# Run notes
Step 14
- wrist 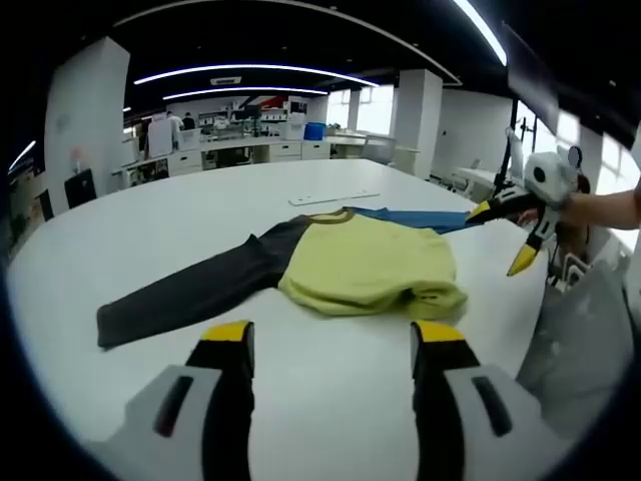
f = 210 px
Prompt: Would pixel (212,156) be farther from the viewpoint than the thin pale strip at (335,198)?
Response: Yep

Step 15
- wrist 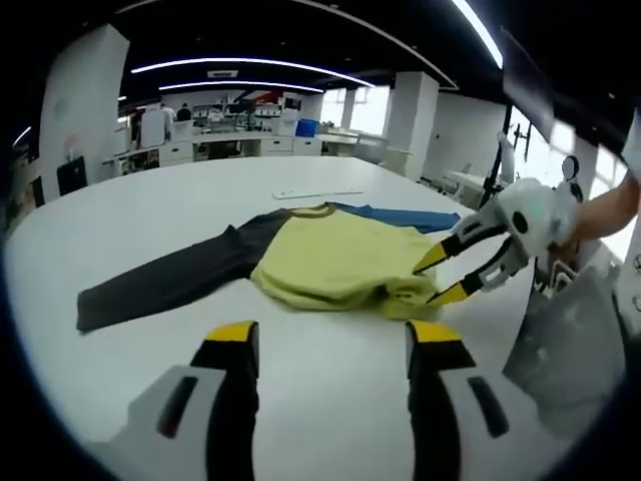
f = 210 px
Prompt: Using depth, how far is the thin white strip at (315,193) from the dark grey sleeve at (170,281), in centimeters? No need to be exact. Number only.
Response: 45

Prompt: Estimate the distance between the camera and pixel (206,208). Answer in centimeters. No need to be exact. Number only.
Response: 43

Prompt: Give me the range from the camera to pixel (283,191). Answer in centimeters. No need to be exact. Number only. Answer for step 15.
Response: 59

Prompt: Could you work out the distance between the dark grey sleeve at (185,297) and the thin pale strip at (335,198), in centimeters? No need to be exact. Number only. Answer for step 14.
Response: 47

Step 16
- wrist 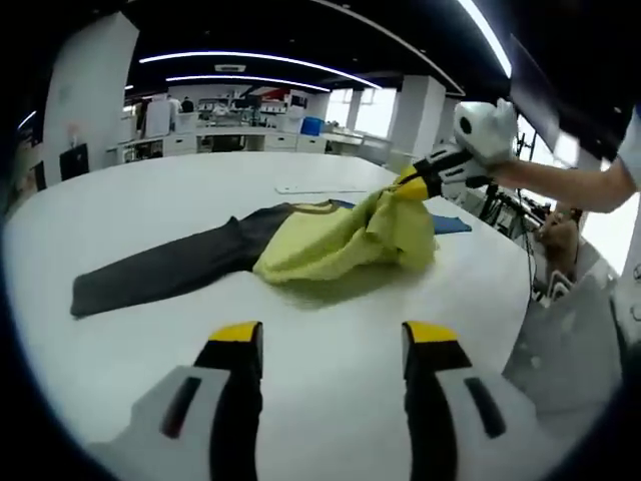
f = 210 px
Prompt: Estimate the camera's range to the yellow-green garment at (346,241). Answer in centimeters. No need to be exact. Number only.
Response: 29

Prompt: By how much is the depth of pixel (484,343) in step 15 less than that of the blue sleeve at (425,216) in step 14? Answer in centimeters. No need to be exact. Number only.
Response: 34

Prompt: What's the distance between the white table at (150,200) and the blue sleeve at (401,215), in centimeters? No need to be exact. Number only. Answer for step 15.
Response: 72

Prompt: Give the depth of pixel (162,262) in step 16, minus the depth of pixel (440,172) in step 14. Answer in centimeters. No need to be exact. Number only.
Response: -465

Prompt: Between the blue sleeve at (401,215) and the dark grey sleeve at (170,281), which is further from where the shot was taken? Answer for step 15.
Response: blue sleeve

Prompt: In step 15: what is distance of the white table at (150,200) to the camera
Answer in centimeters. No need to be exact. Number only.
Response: 44

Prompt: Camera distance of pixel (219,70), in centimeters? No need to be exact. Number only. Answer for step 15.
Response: 404

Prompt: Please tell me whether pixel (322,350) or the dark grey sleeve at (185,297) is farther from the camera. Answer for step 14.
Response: dark grey sleeve at (185,297)

